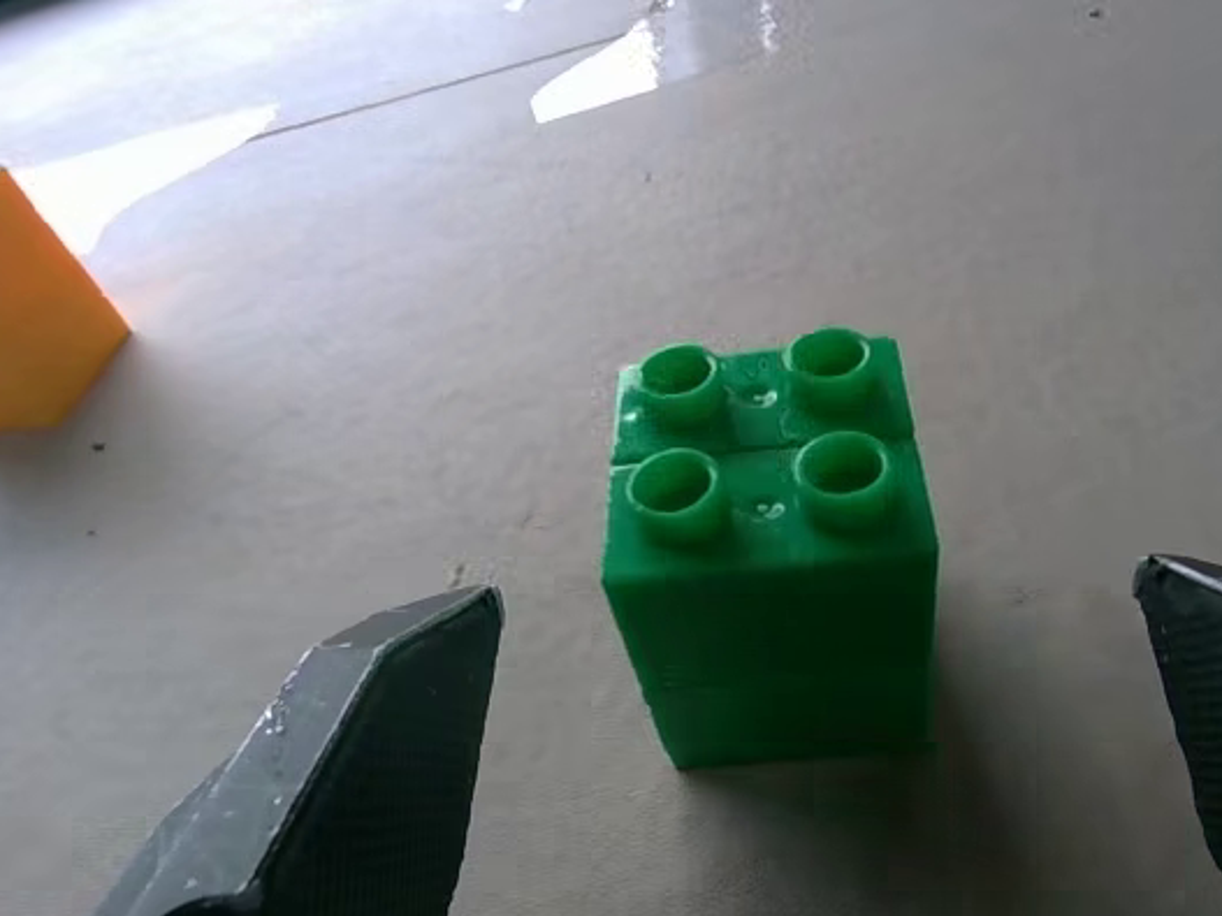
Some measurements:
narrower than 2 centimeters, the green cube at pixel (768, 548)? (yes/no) No
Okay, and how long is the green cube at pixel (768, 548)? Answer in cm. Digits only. 5.0
